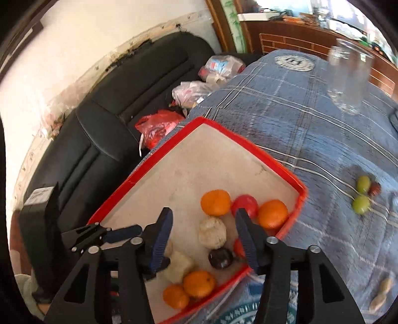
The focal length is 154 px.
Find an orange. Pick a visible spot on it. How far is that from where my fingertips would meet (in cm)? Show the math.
Where the fingertips would meet: at (204, 214), depth ≈ 12.9 cm
Orange: at (215, 206), depth ≈ 16.6 cm
Forward = object depth - fingertip depth = 16.6 - 12.9 = 3.7 cm
Right of the fingertips ≈ 1.3 cm
Down from the fingertips ≈ 0.2 cm
Total distance = √(forward² + right² + down²) = √(3.7² + 1.3² + 0.2²) = 3.9 cm
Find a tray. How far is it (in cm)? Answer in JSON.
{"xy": [248, 144], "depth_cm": 19.2}
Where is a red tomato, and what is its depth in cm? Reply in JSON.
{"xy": [245, 203], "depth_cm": 15.7}
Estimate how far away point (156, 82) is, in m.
0.776
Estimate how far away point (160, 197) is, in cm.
22.3
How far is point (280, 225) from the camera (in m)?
0.138
